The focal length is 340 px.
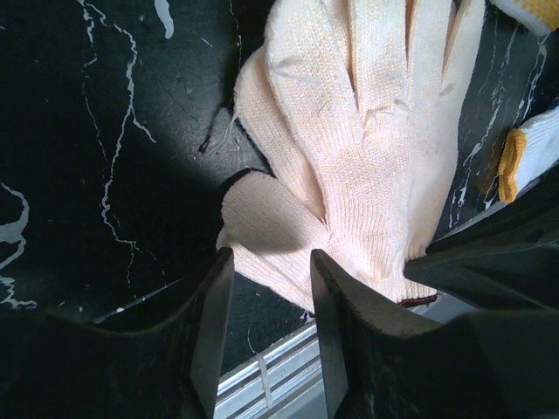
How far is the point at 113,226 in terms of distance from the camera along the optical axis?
117 millimetres

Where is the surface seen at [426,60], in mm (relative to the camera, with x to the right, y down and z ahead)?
(66, -66, 146)

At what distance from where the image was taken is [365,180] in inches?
5.90

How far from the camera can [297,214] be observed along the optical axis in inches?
5.93

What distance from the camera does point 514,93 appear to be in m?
0.247

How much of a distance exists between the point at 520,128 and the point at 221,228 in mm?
266

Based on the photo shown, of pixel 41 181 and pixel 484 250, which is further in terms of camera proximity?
pixel 484 250

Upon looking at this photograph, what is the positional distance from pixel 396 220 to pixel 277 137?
0.080m

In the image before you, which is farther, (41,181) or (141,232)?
(141,232)

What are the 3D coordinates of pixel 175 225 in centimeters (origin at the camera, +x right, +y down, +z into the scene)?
(-3.7, 0.5, 13.1)

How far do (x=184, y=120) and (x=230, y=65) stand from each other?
0.024m

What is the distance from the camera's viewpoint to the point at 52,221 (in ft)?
0.343

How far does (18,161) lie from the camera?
92 millimetres

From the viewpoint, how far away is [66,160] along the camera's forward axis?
0.099 metres

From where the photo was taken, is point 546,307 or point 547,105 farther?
point 547,105

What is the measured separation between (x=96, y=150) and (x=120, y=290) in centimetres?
5.6

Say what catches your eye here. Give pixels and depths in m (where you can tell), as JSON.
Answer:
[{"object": "orange cuff", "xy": [514, 150], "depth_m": 0.272}, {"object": "red cuff", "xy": [417, 301]}]

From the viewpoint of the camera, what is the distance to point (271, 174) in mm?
146
